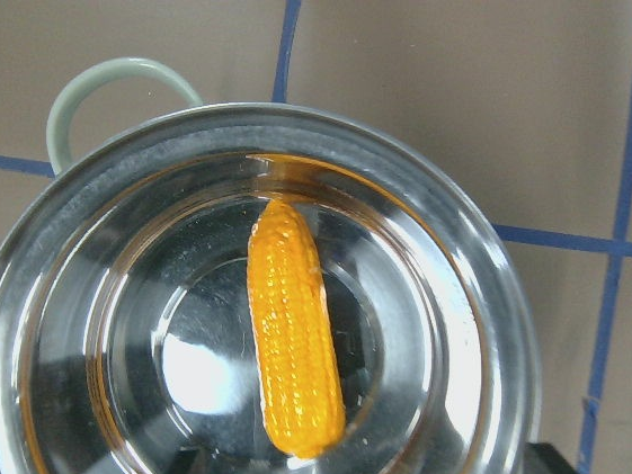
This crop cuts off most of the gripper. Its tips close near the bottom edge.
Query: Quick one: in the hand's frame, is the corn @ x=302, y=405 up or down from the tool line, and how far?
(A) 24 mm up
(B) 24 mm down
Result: (B) 24 mm down
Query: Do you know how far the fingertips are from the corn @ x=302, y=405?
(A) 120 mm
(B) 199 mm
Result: (A) 120 mm
